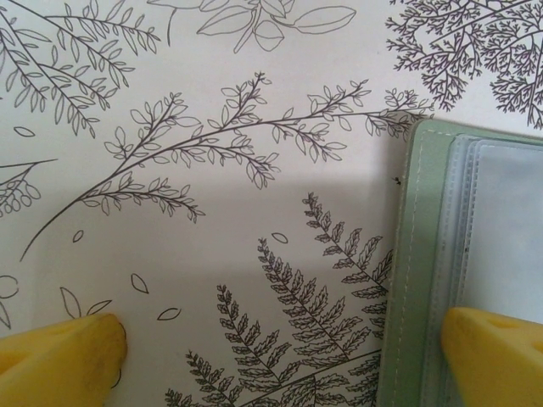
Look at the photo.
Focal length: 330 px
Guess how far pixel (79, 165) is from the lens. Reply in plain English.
From the lens, pixel (79, 165) is about 3.8 inches away.
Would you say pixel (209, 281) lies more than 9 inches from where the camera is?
no
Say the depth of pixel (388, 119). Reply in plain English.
The distance between the lens and pixel (388, 119) is 4.1 inches.
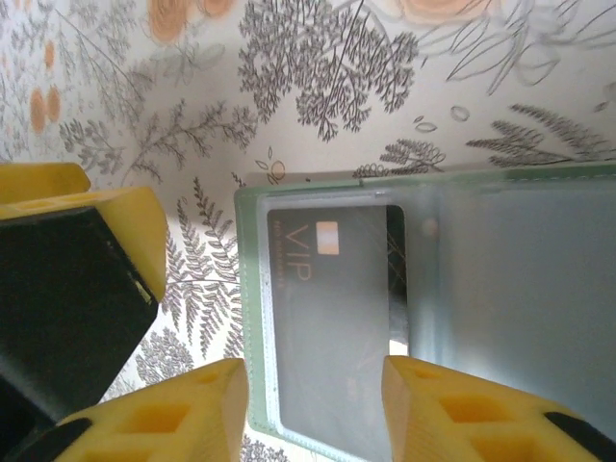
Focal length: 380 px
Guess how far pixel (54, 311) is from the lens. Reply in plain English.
From the lens, pixel (54, 311) is about 3.4 inches away.
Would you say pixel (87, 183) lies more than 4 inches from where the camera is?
yes
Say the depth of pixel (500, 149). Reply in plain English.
The distance between the lens and pixel (500, 149) is 3.9 inches.
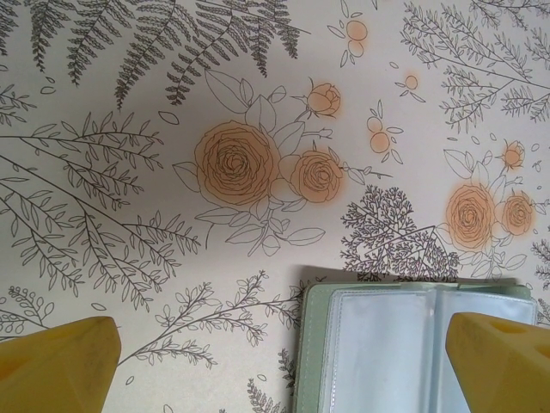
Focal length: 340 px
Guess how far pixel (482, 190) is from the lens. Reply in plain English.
From the lens, pixel (482, 190) is about 8.2 inches away.
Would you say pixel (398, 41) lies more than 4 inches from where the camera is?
yes
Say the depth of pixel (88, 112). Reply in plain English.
The distance between the lens and pixel (88, 112) is 5.3 inches.
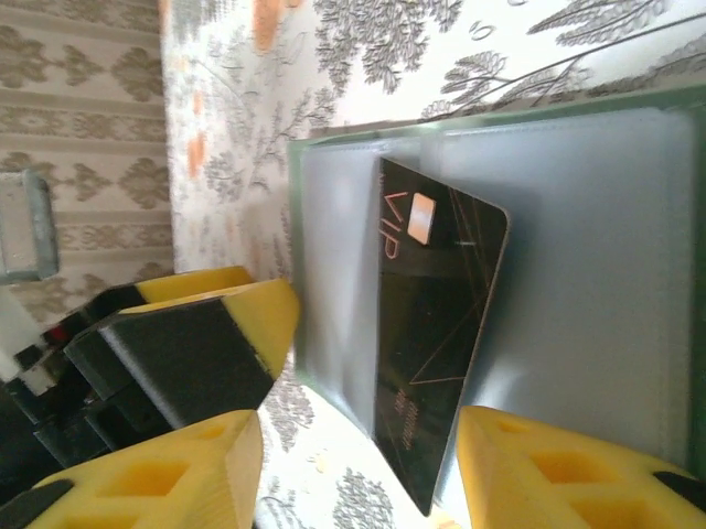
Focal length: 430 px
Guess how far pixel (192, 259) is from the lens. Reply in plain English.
From the lens, pixel (192, 259) is about 17.2 inches away.
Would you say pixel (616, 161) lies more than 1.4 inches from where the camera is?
yes
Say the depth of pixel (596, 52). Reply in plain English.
The distance between the lens and pixel (596, 52) is 3.1 inches.
